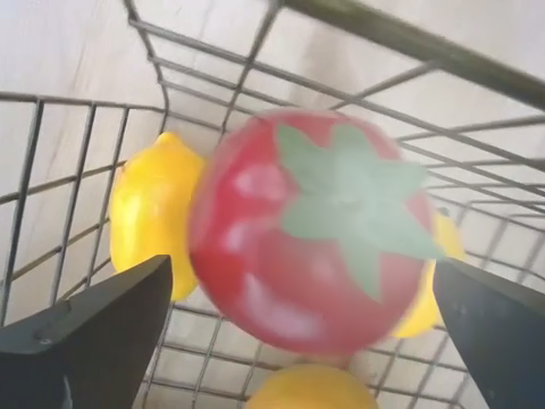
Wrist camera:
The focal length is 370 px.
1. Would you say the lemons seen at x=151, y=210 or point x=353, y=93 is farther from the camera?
point x=353, y=93
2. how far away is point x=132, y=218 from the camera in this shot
approx. 0.139 metres
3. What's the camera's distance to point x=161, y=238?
approx. 0.142 metres
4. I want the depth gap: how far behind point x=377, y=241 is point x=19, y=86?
approx. 0.075 metres
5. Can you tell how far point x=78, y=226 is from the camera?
approx. 0.186 metres
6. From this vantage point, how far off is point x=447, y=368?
approx. 0.248 metres
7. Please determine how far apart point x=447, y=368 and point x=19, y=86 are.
approx. 0.297 metres
